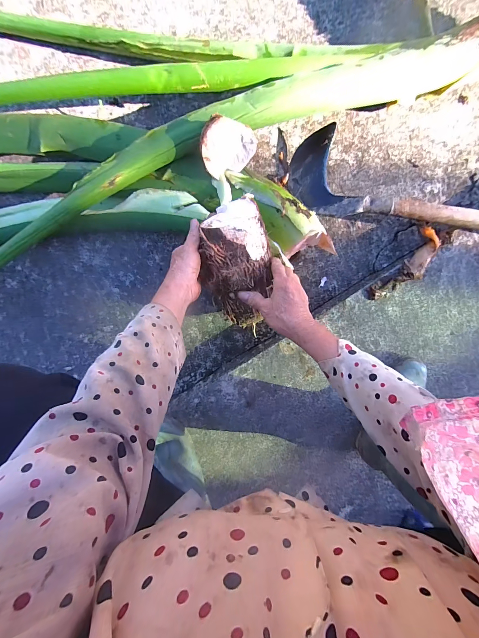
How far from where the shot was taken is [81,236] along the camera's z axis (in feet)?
1.783

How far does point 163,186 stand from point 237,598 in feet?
1.717

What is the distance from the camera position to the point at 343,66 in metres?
0.425

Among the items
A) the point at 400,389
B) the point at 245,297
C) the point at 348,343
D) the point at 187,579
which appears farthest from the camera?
the point at 245,297

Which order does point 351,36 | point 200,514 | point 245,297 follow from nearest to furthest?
point 200,514
point 245,297
point 351,36

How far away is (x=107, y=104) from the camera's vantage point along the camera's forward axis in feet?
1.668

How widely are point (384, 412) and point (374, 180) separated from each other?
1.491ft

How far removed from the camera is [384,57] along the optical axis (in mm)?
425

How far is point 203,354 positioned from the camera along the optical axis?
1.881 feet

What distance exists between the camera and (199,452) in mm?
551

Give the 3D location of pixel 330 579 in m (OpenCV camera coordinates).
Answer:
(0.047, 0.135, 0.143)

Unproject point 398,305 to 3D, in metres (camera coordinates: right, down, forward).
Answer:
(0.302, -0.026, 0.522)

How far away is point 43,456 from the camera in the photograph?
0.171 metres

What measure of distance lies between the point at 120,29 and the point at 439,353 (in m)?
0.849

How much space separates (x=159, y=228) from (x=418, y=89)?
0.515m

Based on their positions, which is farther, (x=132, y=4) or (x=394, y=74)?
(x=132, y=4)

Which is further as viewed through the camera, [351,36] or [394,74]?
[351,36]

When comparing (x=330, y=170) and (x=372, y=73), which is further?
(x=330, y=170)

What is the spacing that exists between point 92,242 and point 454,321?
72.5 centimetres

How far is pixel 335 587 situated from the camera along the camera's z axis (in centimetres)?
13.8

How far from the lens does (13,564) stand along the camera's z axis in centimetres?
12.7

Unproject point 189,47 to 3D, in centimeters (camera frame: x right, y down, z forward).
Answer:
(-8.5, -45.8, 46.2)

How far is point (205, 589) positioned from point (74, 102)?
718mm
